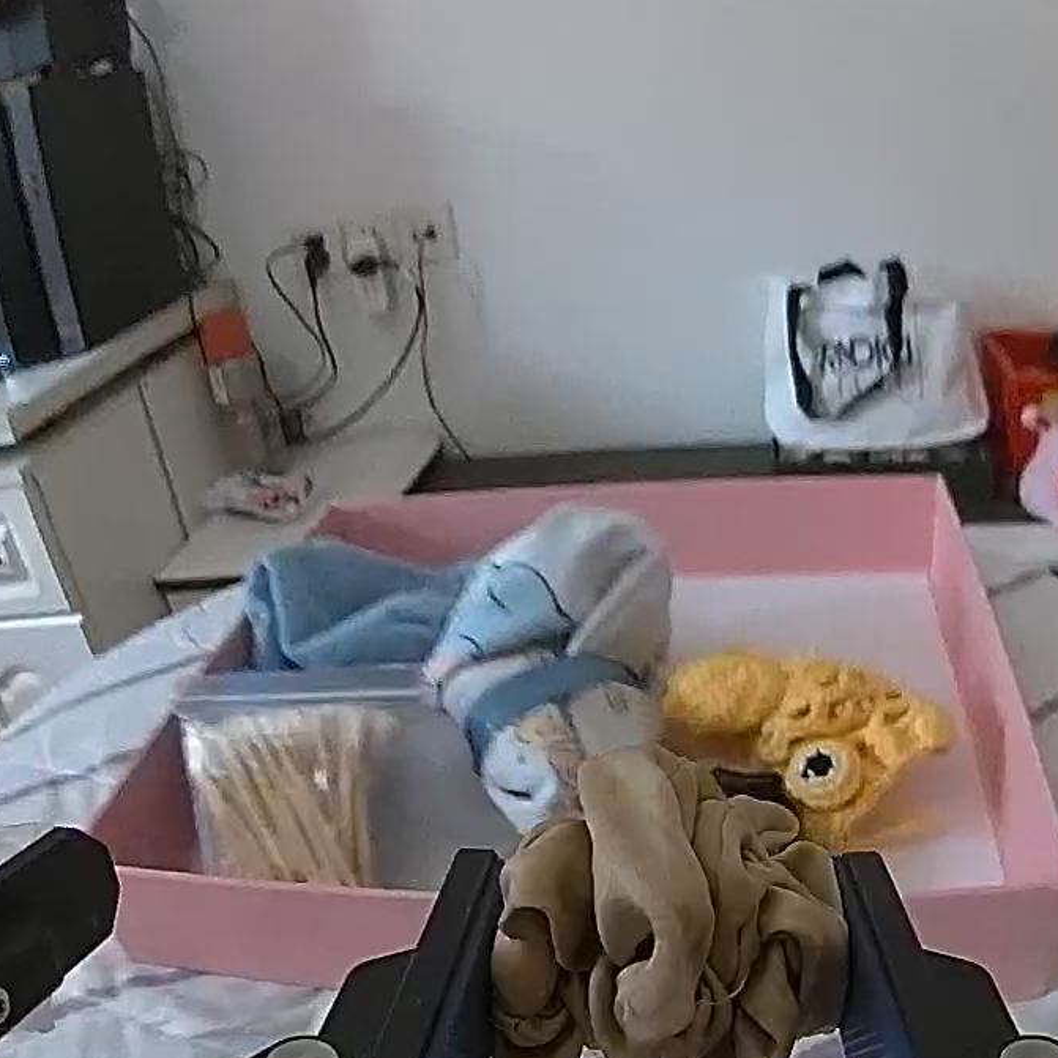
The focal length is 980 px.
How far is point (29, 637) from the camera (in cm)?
109.3
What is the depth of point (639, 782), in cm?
11.1
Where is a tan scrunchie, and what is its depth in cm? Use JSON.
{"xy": [675, 931], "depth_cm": 9.6}
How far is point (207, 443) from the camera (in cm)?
135.7
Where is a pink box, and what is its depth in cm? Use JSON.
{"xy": [842, 568], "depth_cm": 44.9}
